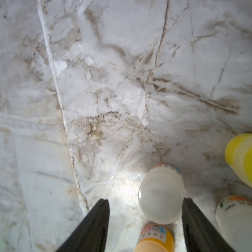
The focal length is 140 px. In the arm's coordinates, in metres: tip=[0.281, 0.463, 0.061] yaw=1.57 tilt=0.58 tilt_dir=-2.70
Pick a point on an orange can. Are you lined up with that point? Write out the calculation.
Orange can: pixel (156, 238)
Where the gripper would land: (149, 199)
Error right in the picture ≈ 0.002 m
Error up in the picture ≈ -0.034 m
Picture right, in the arm's axes = (cos(yaw), sin(yaw)) = (cos(1.57), sin(1.57)) = (0.001, 1.000)
Picture up, in the arm's axes = (-sin(yaw), cos(yaw)) = (-1.000, 0.001)
Move = error right · picture right + error up · picture up = 0.002 · (0.001, 1.000) + (-0.034) · (-1.000, 0.001) = (0.034, 0.002) m
New position = tip + move = (0.281, 0.463) + (0.034, 0.002) = (0.315, 0.465) m
Distance to move = √(0.034² + 0.002²) = 0.034 m
Lined up (within 0.02 m)? 0.034 ≥ 0.02, so no
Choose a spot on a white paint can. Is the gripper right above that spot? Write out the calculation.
White paint can: pixel (162, 196)
Where the gripper would land: (149, 199)
Error right in the picture ≈ 0.009 m
Error up in the picture ≈ 0.003 m
Picture right, in the arm's axes = (cos(yaw), sin(yaw)) = (cos(1.57), sin(1.57)) = (0.001, 1.000)
Picture up, in the arm's axes = (-sin(yaw), cos(yaw)) = (-1.000, 0.001)
Move = error right · picture right + error up · picture up = 0.009 · (0.001, 1.000) + 0.003 · (-1.000, 0.001) = (-0.003, 0.009) m
New position = tip + move = (0.281, 0.463) + (-0.003, 0.009) = (0.278, 0.472) m
Distance to move = √((-0.003)² + 0.009²) = 0.009 m
Lined up (within 0.02 m)? 0.009 < 0.02, so yes
